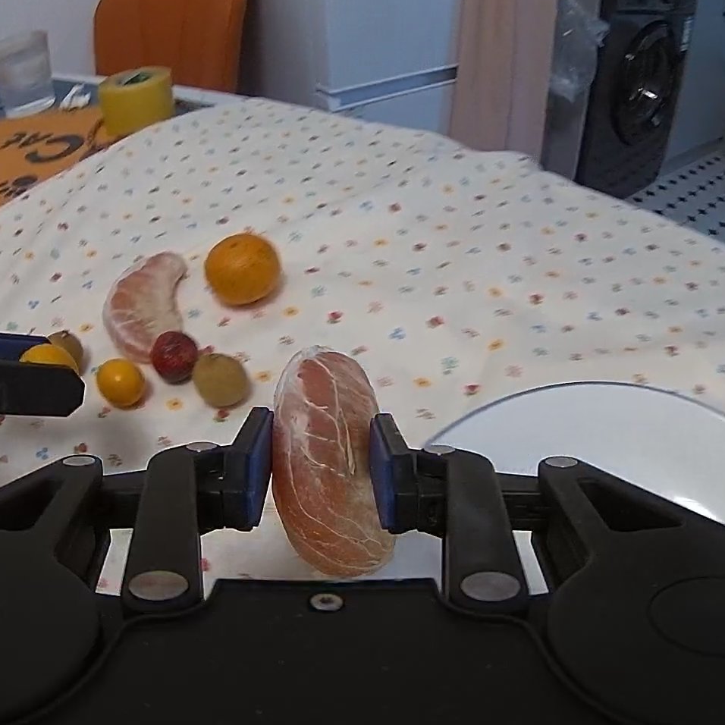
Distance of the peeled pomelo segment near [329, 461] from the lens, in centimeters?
12.6 cm
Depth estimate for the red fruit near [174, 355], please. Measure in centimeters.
27.8 cm
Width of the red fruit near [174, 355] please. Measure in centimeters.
2.4 cm
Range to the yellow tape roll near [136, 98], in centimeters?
52.9 cm
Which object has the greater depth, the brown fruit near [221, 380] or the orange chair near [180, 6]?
The orange chair
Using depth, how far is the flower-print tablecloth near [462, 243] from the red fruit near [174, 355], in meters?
0.203 m
